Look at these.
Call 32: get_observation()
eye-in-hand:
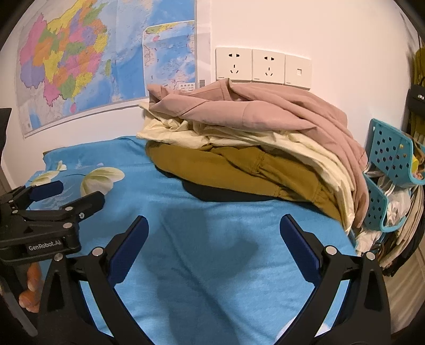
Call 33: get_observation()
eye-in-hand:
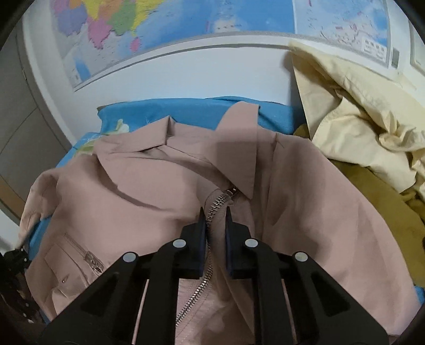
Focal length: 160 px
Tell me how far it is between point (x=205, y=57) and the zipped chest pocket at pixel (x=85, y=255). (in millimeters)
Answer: 307 millimeters
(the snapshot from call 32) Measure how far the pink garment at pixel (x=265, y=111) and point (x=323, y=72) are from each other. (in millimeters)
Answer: That's roughly 328 millimeters.
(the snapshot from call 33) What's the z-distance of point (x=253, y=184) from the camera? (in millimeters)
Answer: Depth: 154 millimeters.
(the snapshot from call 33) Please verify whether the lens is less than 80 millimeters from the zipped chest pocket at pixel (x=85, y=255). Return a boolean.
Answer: false
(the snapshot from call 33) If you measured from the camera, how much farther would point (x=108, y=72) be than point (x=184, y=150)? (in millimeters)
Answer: It's 98 millimeters farther away.
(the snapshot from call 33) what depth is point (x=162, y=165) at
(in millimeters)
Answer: Approximately 169 millimeters.
